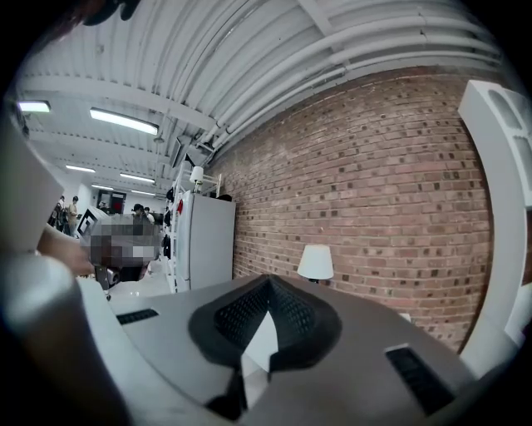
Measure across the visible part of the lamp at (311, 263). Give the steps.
True span ≈ 18.7 cm
Edge pixels: (299, 263), (332, 263)
Span in the image = 332 - 299 = 33 px
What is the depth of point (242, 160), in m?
1.65
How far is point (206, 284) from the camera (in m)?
1.15
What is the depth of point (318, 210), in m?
0.86
